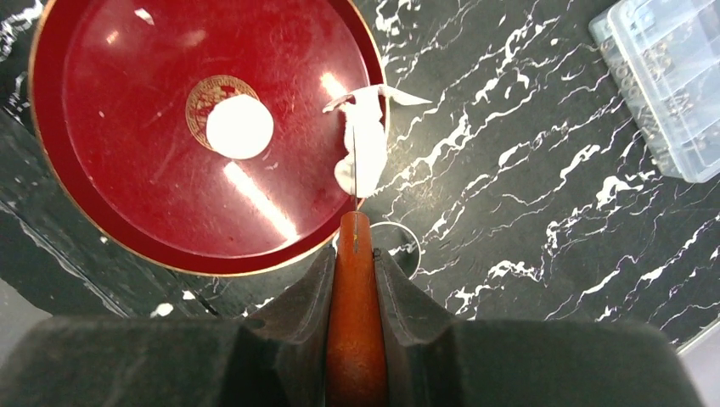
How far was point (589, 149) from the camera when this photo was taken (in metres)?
0.396

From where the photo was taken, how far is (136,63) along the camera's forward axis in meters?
0.326

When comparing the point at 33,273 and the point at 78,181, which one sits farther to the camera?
the point at 33,273

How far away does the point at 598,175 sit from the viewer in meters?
0.403

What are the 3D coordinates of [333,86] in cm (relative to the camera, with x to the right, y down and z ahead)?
(-2.6, -11.4, 34.8)

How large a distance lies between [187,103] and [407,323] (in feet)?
1.096

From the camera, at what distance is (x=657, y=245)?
1.405 feet

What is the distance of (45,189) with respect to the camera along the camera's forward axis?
1.126ft

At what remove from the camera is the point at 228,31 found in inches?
12.98

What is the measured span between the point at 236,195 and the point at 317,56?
15.3 cm

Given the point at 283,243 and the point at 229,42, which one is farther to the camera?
the point at 283,243

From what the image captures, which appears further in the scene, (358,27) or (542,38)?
(542,38)

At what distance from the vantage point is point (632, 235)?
422 millimetres

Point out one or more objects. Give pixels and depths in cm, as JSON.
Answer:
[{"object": "thin-bladed scraper", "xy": [355, 331], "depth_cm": 9.5}]

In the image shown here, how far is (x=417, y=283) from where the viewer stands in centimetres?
40.3

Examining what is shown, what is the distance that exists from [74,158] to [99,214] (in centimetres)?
5.6

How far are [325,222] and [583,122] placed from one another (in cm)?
29.3

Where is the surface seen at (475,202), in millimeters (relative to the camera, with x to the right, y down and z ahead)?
(122, -5, 392)
